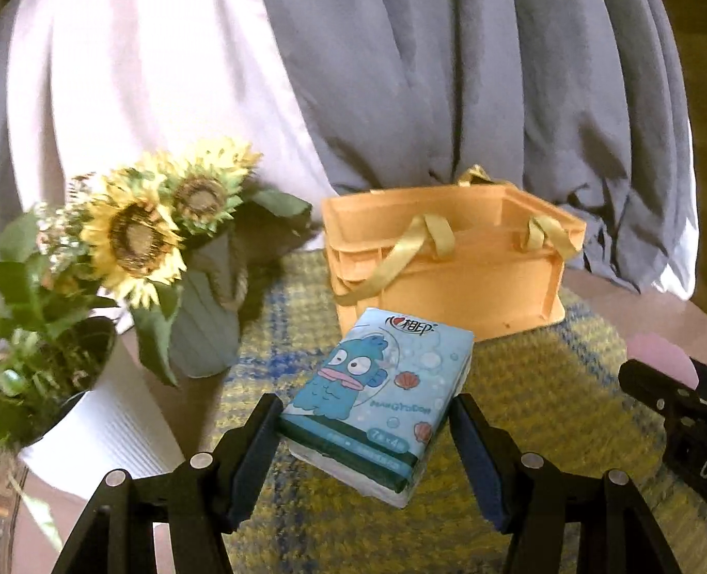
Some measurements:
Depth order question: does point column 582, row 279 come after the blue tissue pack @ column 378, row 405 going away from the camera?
Yes.

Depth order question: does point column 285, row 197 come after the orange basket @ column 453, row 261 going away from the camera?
Yes.

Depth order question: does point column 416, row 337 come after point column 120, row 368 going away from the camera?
No.

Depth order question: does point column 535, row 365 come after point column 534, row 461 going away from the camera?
Yes.

